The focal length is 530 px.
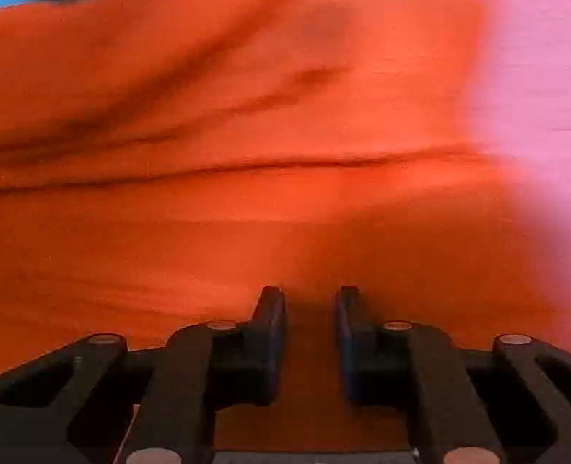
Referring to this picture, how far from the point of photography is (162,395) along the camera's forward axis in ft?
0.245

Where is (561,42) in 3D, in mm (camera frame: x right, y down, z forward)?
(189, -126, 321)

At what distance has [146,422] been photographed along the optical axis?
6.8 centimetres

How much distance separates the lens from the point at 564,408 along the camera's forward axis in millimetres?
65

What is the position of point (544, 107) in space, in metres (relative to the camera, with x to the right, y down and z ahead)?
(0.141, -0.066, 0.268)

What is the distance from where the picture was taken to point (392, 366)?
0.094 m

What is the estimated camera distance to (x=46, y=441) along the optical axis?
0.197 ft

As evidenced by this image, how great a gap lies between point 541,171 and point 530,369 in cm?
17.8

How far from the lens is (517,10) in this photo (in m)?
0.371

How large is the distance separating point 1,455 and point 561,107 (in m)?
0.294

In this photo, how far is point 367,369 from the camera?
0.094m

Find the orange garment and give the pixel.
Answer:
(175,141)

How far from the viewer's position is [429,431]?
0.214 ft
